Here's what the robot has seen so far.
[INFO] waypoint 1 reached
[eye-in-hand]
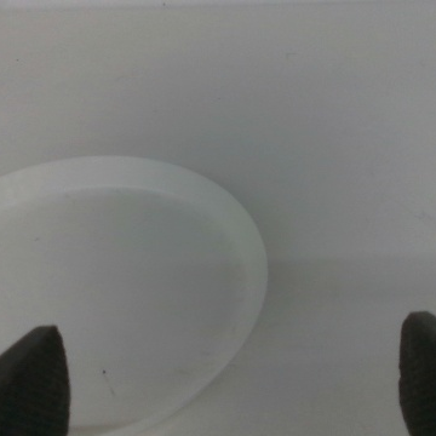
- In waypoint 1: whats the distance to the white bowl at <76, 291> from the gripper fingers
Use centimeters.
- ~18.2 cm
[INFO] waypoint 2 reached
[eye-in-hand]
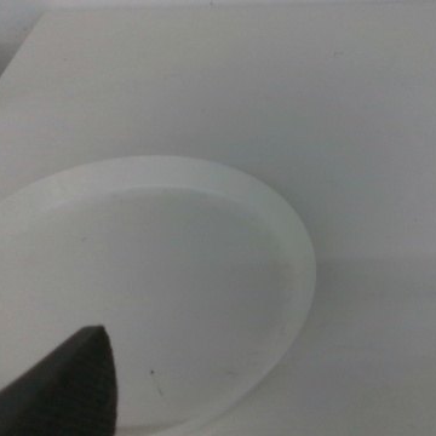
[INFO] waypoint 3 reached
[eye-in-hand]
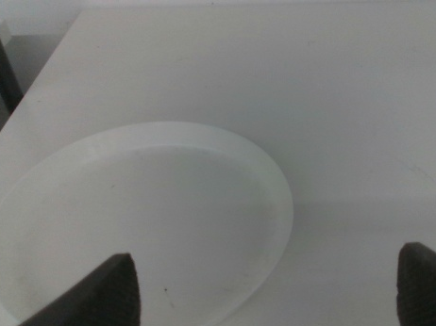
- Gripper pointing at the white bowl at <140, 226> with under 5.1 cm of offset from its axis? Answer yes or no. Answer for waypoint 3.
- No
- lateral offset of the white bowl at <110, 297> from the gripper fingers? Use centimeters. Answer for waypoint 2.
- 8.4 cm to the left
